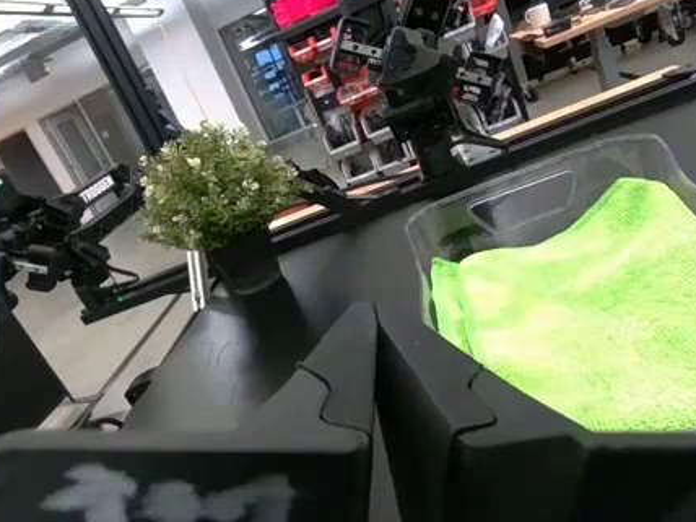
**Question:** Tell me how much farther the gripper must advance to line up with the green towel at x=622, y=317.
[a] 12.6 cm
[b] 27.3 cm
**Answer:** a

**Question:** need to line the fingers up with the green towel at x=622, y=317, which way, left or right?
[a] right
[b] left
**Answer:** a

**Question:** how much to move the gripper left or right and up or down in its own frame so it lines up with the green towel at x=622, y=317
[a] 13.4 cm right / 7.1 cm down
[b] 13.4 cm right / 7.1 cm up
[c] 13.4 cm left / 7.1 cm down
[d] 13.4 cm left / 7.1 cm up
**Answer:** a

